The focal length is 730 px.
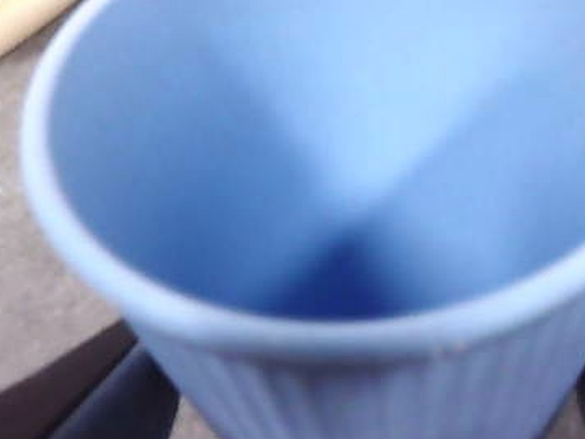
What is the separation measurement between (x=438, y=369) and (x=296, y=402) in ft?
0.05

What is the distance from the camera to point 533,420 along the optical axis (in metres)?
0.09

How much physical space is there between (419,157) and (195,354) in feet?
0.24

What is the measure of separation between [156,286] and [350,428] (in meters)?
0.02

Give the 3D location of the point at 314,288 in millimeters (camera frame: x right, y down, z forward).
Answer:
(5, 14, 152)

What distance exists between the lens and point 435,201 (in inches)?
5.35

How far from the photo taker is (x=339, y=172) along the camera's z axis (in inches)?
5.41

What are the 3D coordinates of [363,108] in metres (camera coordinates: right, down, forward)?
(0.012, -0.020, 0.129)

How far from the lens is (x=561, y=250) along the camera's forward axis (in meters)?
0.11

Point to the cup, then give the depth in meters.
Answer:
(368,203), 0.141 meters

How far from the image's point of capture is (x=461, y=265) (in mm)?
140

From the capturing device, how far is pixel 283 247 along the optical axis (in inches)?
5.62

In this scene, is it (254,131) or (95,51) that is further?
(254,131)

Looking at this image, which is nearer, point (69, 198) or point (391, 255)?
point (69, 198)

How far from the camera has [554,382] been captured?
82mm

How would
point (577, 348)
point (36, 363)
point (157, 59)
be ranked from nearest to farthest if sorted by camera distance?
point (577, 348)
point (157, 59)
point (36, 363)

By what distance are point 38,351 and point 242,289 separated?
0.264ft

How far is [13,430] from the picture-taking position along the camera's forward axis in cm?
8.9
